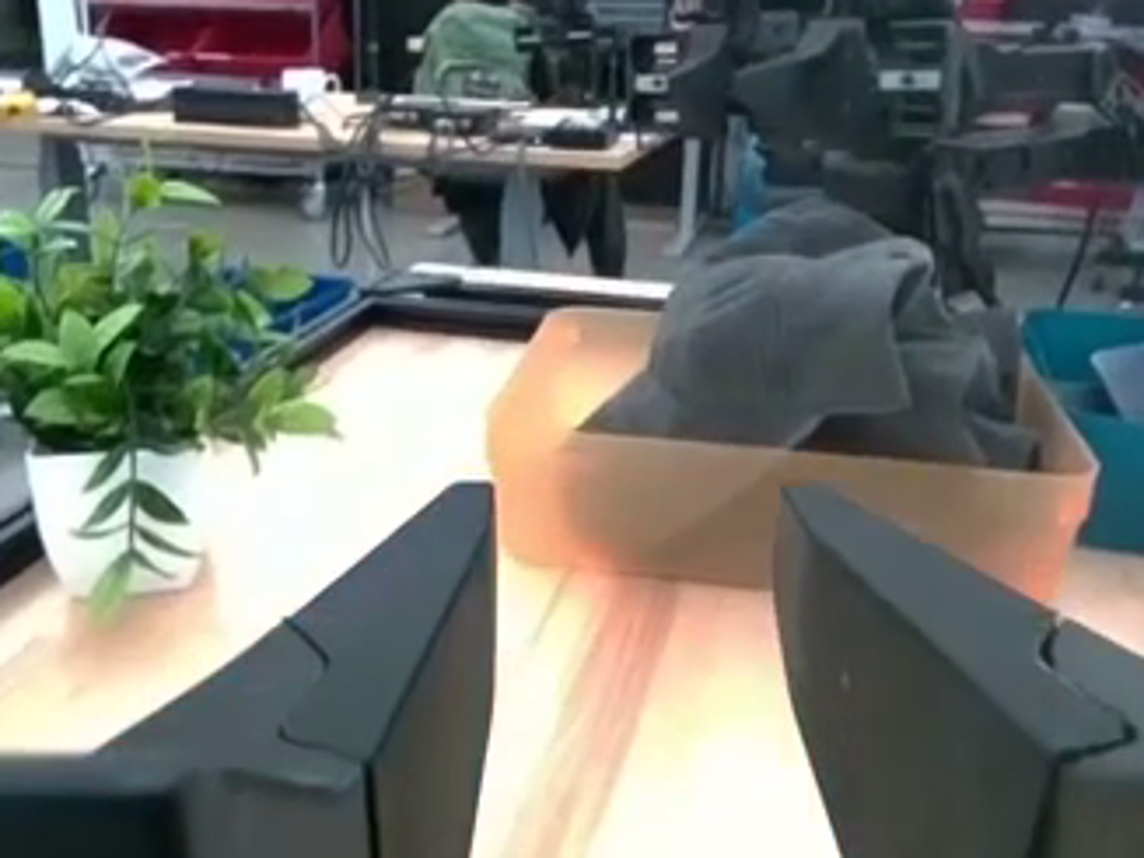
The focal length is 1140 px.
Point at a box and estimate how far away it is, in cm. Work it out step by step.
Position in the image: (624, 506)
Endpoints: (492, 426), (1090, 495)
Span in pixels = √((1090 - 492)² + (495 - 426)²) = 602 px
Actual span ≈ 24.4 cm
Distance from the camera = focal length · actual span / span in pixels = 1140 · 24.4 / 602 = 46.2 cm
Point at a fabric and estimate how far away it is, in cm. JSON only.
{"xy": [820, 355], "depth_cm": 45.8}
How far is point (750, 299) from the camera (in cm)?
48.0
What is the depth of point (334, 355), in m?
0.772
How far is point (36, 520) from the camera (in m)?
0.492
